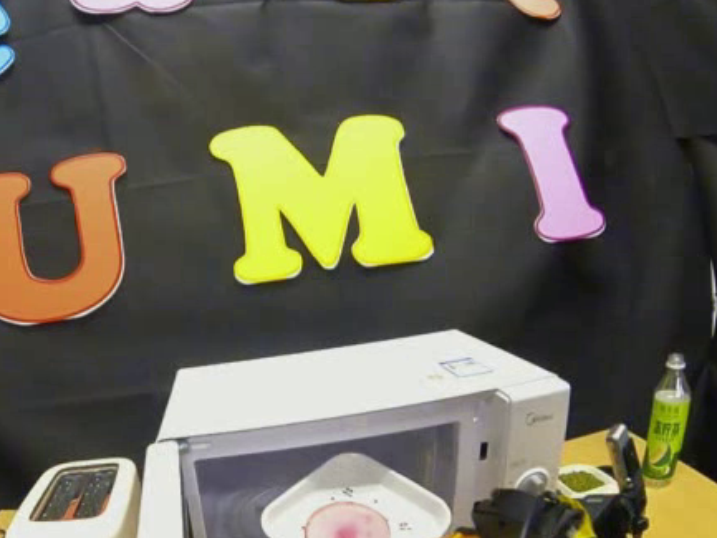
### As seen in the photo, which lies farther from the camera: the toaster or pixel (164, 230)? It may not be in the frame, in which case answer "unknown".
Pixel (164, 230)

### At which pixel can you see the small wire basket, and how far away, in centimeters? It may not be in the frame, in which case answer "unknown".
unknown

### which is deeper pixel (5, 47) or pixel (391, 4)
Pixel (391, 4)

